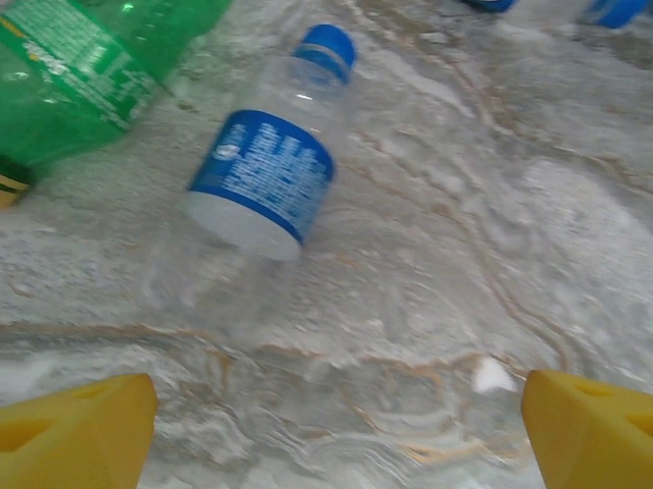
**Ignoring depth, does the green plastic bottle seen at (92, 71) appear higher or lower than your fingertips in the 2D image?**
higher

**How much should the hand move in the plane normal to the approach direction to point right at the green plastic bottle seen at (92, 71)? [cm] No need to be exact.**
10 centimeters left, 7 centimeters up

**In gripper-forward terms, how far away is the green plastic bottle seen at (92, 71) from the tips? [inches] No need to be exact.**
4 inches

